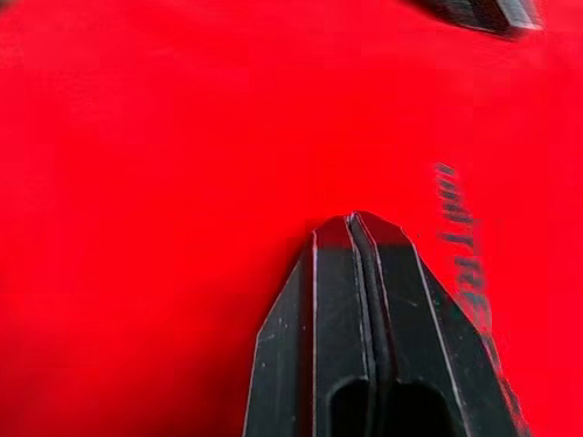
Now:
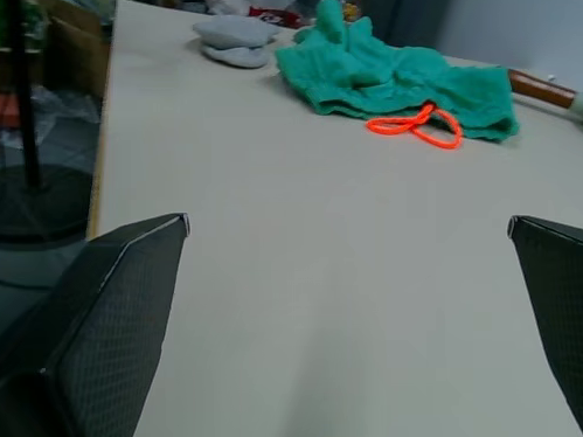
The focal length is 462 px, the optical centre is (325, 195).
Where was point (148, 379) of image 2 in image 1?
on the gripper
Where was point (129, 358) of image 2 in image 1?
on the gripper
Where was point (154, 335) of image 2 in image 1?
on the gripper
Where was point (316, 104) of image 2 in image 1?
out of view
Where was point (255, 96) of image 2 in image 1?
out of view
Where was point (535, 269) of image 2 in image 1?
on the gripper
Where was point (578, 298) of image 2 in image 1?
on the gripper
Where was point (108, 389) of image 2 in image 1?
on the gripper
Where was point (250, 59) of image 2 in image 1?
out of view
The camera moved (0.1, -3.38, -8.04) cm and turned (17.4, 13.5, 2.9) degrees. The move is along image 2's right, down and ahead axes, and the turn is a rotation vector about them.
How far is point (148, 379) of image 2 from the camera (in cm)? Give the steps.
In image 1: it moves with the camera, so can't triangulate
Depth by eye ≈ 7.8 cm
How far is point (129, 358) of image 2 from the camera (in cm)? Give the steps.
In image 1: it moves with the camera, so can't triangulate
Depth by eye ≈ 7.0 cm
